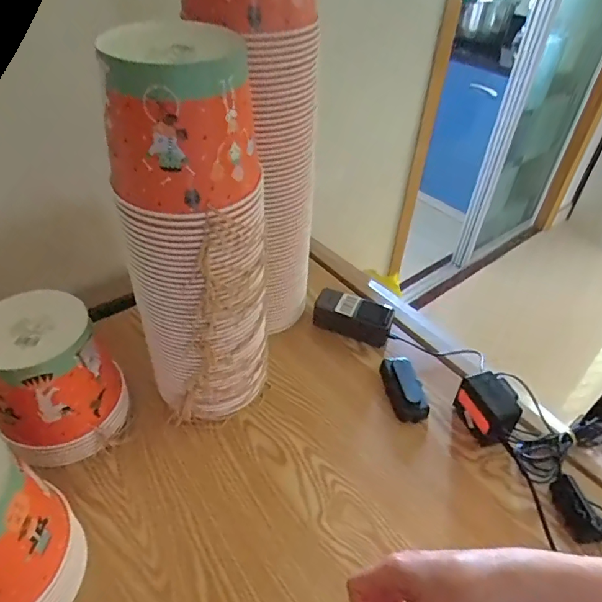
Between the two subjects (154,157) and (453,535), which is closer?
(154,157)

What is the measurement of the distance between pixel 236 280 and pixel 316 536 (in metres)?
0.320

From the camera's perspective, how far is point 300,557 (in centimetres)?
55.5

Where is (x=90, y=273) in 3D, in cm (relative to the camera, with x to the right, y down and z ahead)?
(-35.8, -4.7, 81.7)

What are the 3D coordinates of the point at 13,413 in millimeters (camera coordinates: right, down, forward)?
(-336, 132, 562)

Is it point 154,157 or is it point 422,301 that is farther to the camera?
point 422,301

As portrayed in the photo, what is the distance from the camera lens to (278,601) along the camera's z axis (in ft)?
1.704

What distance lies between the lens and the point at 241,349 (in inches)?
24.34

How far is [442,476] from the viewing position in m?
0.640

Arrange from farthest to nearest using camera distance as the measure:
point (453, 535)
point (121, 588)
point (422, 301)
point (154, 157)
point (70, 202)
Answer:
1. point (422, 301)
2. point (70, 202)
3. point (453, 535)
4. point (121, 588)
5. point (154, 157)

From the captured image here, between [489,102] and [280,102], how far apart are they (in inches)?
77.80

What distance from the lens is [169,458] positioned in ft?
2.076

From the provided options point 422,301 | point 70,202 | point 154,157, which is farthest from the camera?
point 422,301

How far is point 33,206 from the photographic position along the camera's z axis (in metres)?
0.821

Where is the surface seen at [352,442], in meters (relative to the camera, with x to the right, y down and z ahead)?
(0.072, 0.197, 0.666)

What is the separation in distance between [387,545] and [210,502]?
221mm

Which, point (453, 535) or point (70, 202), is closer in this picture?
point (453, 535)

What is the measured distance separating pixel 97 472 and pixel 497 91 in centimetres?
221.2

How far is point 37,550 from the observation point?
44.3 centimetres

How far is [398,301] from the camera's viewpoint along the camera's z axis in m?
0.910

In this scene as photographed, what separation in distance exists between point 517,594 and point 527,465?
0.327m

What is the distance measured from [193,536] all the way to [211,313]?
26.6 centimetres

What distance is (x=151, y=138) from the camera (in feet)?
1.373
